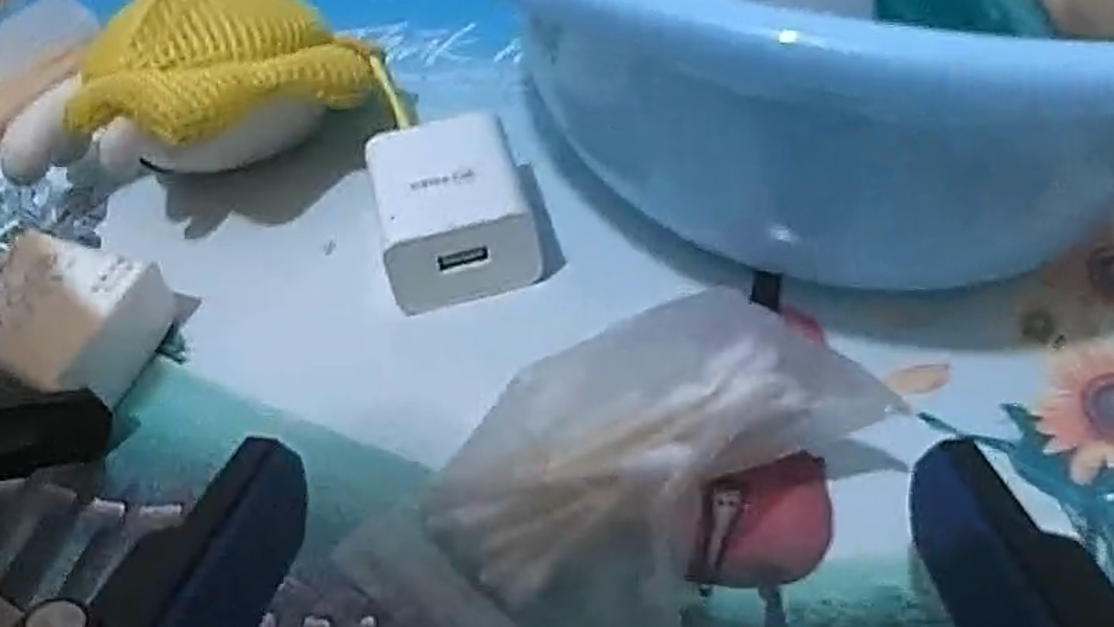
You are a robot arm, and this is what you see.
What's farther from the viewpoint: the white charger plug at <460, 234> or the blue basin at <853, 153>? The white charger plug.
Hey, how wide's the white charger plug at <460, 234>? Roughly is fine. 4 cm.
